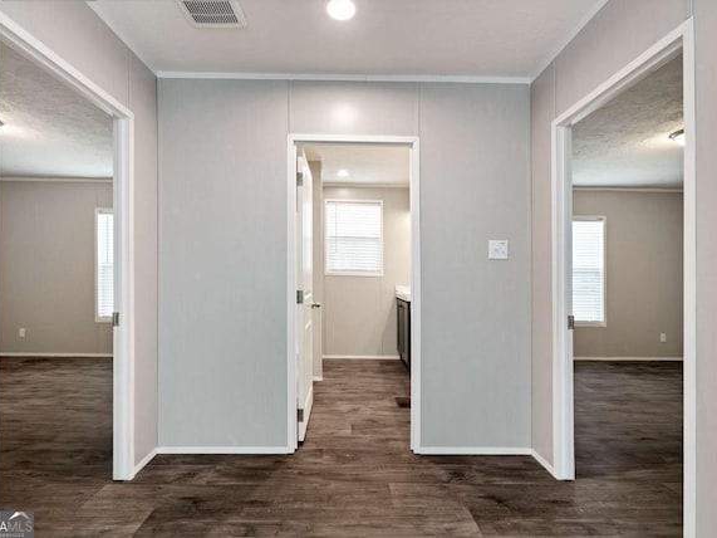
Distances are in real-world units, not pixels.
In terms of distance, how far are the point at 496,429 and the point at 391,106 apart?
2.31 meters

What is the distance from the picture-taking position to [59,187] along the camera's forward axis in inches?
274

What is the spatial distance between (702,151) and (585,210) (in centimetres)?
569

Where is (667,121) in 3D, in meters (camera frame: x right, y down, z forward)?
(2.74, -1.31, 4.18)

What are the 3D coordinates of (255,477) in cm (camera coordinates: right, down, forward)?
(-62, 124, 279)

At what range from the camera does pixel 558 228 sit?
2.83m

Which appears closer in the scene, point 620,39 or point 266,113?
point 620,39

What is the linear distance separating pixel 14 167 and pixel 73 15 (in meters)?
5.35

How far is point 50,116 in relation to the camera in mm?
4262

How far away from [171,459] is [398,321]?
3998 mm

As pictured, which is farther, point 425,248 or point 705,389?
point 425,248

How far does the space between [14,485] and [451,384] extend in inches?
106

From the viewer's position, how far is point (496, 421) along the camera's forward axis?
3.18 m

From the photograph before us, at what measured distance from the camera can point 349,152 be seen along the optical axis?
505 cm

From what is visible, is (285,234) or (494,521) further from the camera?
(285,234)

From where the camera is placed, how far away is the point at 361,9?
7.82ft

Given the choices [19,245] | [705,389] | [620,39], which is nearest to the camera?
[705,389]

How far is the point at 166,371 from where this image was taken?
3114 millimetres

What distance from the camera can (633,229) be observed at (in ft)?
22.8

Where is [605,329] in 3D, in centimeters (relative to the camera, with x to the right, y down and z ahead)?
(367, 90, 698)

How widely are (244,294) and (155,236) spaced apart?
0.70 m

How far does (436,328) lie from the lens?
10.4 ft

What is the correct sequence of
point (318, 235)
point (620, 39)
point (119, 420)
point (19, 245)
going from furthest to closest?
point (19, 245)
point (318, 235)
point (119, 420)
point (620, 39)
